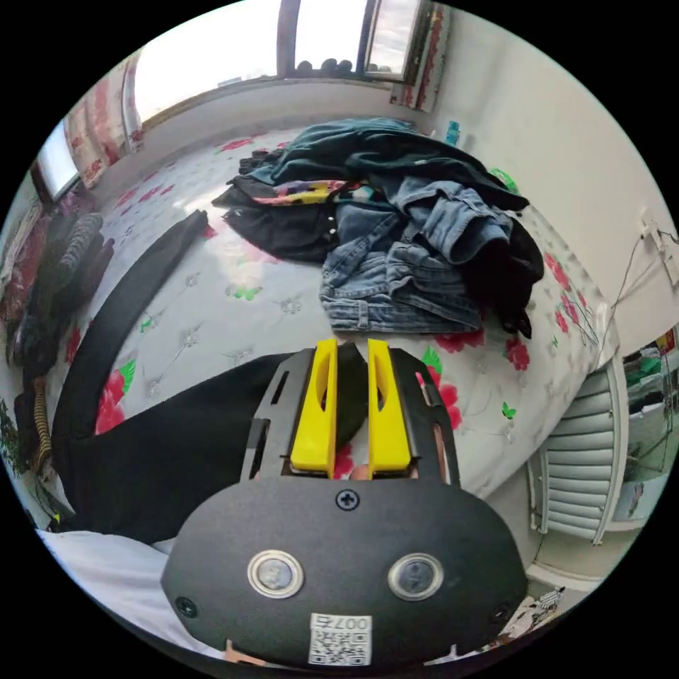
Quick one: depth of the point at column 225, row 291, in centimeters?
35.5 cm

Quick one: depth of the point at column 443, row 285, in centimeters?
30.0 cm

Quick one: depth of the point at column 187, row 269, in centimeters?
36.9 cm

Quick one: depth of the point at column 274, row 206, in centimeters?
40.8 cm

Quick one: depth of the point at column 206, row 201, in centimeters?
48.0 cm

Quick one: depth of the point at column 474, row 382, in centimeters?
31.7 cm

